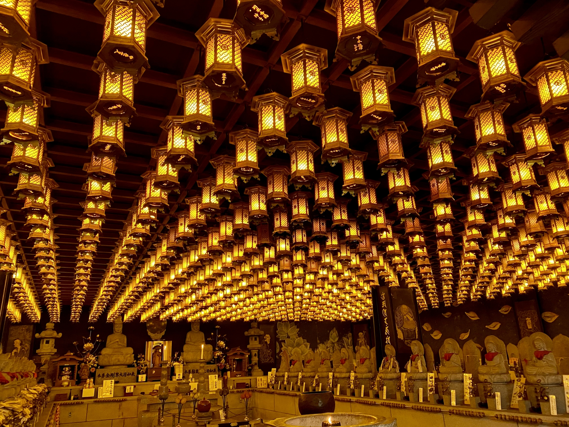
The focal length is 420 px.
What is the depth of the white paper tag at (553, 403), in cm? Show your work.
Opposite edges: (552, 394), (553, 415)
Actual size ~ 30.8 cm
Size in the image = sqrt((553 - 552)**2 + (415 - 394)**2) = 21 px
Distance = focal length * actual size / size in the image = 420 * 30.8 / 21 = 616.0 cm
